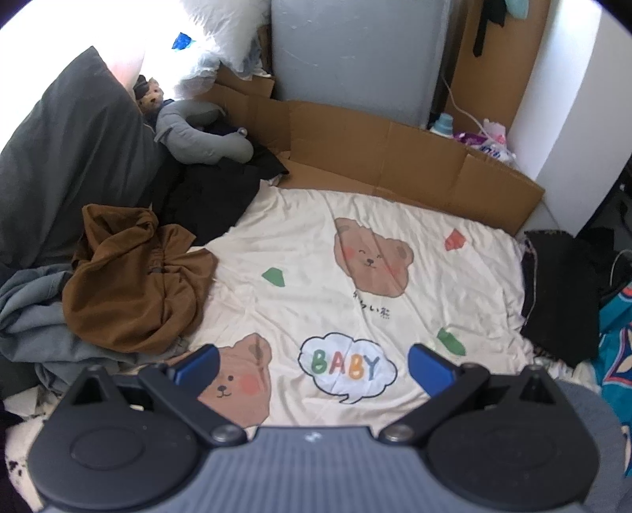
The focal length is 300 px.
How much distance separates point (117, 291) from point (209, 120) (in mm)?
561

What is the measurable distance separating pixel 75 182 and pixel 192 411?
62.8 centimetres

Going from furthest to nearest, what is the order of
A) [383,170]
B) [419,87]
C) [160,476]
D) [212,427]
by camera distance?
[383,170] > [419,87] > [212,427] > [160,476]

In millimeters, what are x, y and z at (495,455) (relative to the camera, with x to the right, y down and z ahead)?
(39, 37, 45)

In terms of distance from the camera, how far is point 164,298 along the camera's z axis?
0.53 meters

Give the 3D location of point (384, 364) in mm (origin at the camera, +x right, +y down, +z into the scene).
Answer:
(129, 151, 501)

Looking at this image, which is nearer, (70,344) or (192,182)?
(70,344)

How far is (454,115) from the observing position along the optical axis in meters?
0.75

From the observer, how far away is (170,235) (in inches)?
24.12

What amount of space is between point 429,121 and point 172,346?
2.777ft

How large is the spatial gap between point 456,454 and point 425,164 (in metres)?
0.75

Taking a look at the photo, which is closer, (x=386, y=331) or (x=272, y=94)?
(x=386, y=331)

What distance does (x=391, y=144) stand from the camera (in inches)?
26.58

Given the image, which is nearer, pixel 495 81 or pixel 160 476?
pixel 160 476

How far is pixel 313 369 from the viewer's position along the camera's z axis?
0.50 m

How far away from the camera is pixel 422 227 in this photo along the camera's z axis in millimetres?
690

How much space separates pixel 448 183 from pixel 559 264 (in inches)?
13.94

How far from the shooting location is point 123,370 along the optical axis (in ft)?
1.47

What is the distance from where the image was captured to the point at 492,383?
8.0 cm

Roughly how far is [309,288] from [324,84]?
0.53m

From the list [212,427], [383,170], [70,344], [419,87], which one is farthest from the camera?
[383,170]

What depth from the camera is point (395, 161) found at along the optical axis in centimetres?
70.7

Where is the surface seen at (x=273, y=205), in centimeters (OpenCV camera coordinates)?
(-9.6, -18.1, 69.6)
